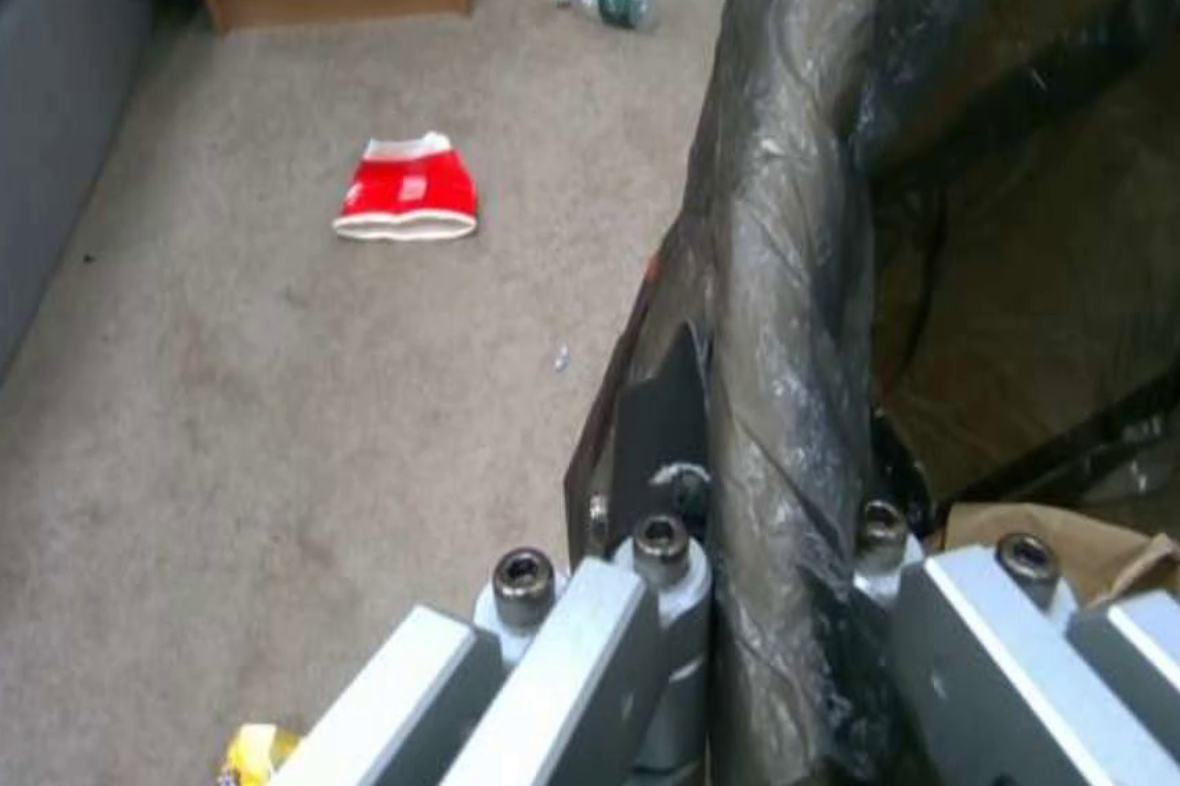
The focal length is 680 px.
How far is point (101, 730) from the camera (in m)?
0.47
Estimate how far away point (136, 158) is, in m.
0.85
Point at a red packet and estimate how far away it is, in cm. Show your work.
Location: (412, 189)
Edge pixels: (351, 186), (474, 186)
Size in pixels = 474 − 351 = 123 px
Actual size ≈ 14.3 cm
Depth = focal length × actual size / size in pixels = 680 × 14.3 / 123 = 79.1 cm
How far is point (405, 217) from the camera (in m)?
0.77
